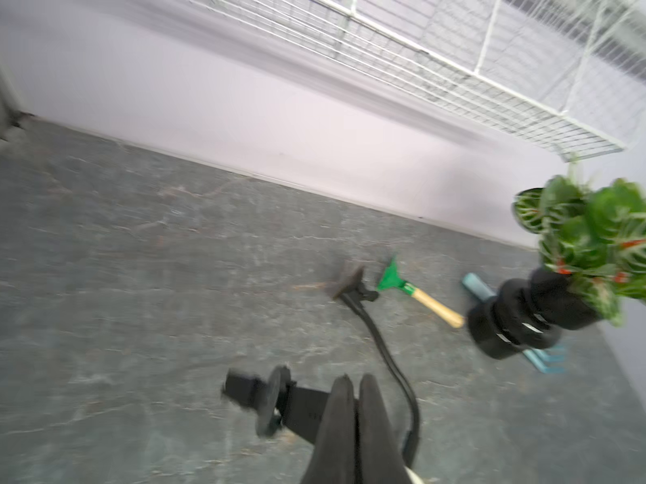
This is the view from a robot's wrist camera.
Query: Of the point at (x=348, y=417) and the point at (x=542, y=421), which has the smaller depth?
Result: The point at (x=348, y=417).
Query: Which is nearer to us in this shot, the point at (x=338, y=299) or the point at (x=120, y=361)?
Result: The point at (x=120, y=361).
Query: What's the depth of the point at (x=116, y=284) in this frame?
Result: 347 mm.
